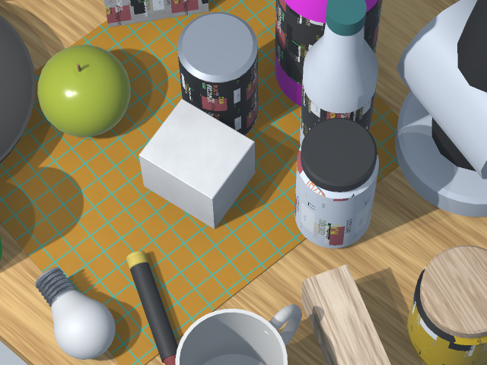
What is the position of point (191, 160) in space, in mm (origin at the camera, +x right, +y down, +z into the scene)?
(-43, -18, 1329)

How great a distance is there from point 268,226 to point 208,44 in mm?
171

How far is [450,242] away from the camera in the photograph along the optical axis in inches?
53.86

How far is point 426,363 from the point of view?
131.5cm

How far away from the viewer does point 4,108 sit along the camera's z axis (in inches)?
55.56

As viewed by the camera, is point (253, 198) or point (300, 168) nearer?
point (300, 168)

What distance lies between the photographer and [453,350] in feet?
4.130

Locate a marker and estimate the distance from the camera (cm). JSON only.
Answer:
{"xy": [153, 306], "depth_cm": 132.7}

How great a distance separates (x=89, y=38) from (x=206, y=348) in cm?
32.9

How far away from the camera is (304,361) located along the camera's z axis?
1.325m

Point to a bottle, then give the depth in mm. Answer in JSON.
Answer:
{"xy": [339, 69], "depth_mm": 1246}

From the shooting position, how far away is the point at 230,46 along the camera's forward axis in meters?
1.308

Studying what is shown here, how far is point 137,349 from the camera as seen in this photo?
4.362ft

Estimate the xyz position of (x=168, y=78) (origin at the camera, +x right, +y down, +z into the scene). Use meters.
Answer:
(-0.067, -0.093, 1.435)

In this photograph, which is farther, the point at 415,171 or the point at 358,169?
the point at 415,171

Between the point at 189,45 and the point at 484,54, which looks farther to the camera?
the point at 189,45

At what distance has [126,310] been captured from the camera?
134.4cm

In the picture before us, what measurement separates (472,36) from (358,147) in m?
0.125

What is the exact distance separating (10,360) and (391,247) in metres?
1.066
